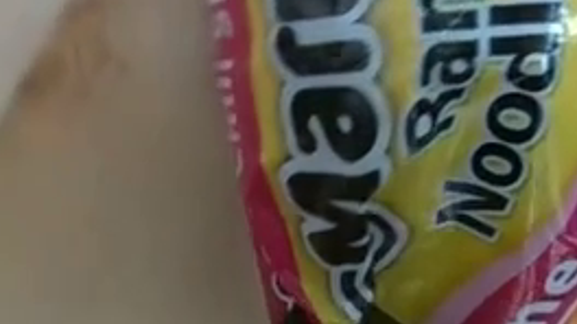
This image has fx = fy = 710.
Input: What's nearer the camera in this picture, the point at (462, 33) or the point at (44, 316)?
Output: Going with the point at (462, 33).
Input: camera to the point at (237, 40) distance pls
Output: 91 millimetres or so.
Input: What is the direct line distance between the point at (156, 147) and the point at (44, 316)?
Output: Somewhere around 31 millimetres.
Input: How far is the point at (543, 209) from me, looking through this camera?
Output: Approximately 93 millimetres.
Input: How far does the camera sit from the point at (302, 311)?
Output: About 95 millimetres.
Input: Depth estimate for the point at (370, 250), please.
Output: Its depth is about 93 millimetres.
